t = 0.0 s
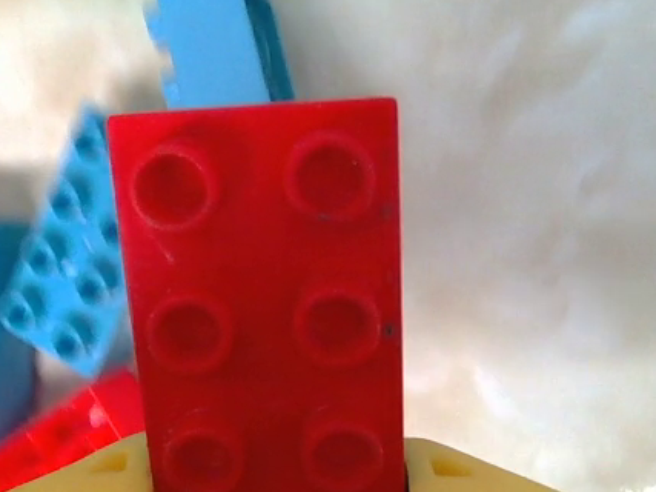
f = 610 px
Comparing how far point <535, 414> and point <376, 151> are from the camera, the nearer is point <376, 151>.
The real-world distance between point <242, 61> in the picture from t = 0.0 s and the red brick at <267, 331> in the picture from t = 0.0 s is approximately 7.8 cm.
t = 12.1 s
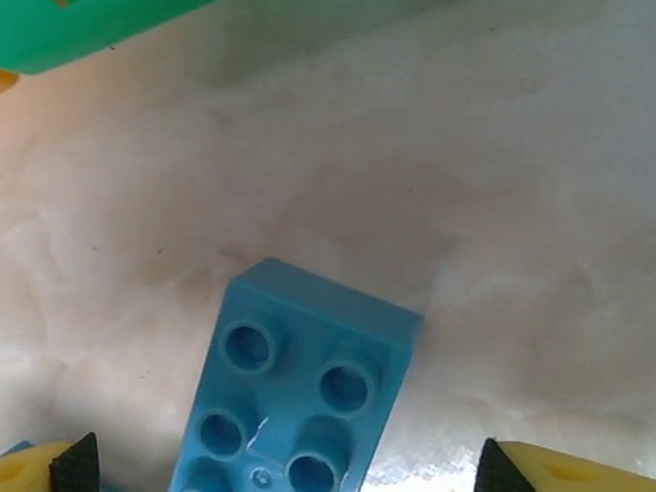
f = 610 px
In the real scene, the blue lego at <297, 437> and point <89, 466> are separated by 3.3 cm, point to point.
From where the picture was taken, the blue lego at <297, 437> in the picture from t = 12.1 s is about 10.0 cm away.
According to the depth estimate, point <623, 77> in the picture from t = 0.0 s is 14.4 cm from the camera.
